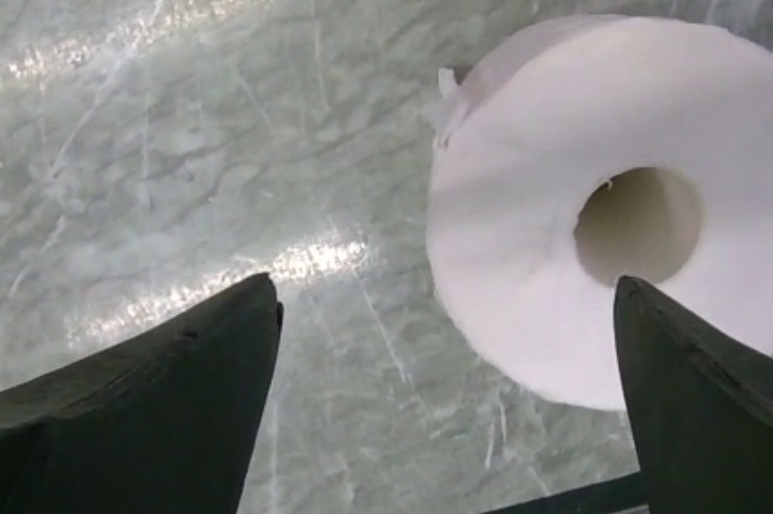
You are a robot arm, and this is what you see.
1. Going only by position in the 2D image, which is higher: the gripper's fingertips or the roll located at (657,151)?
the roll located at (657,151)
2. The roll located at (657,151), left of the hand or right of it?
right
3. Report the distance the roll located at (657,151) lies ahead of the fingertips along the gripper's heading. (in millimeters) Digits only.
47
